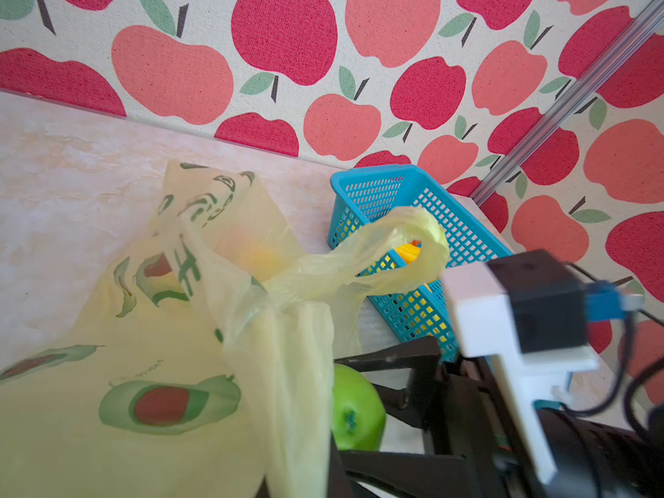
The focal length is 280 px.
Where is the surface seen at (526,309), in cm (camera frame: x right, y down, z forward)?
(7.5, 2.2, 11.7)

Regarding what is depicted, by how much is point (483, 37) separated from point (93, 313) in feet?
2.53

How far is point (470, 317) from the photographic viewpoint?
0.391 ft

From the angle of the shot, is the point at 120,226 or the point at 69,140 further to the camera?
the point at 69,140

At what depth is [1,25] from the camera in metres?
0.34

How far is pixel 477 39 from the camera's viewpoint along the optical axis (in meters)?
0.58

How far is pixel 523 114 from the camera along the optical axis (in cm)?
75.9

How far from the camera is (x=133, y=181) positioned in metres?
0.36

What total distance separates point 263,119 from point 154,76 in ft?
0.65

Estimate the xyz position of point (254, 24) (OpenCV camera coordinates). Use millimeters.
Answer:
(-128, -341, 435)

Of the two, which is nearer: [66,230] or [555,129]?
[66,230]

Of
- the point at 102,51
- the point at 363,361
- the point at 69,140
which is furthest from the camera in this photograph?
the point at 102,51

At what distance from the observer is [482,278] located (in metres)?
0.13

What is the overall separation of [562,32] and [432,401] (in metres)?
0.79

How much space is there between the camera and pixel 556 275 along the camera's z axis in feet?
0.40

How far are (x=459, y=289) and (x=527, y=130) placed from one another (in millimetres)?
882

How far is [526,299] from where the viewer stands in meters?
0.12

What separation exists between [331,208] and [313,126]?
0.19 meters

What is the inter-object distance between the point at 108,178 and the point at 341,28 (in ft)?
1.44

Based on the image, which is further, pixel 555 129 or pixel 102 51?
pixel 555 129

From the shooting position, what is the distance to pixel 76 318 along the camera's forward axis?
239mm

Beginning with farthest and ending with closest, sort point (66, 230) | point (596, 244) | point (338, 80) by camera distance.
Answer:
1. point (596, 244)
2. point (338, 80)
3. point (66, 230)

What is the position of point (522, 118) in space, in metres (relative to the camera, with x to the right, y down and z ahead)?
(0.489, -0.316, 0.768)
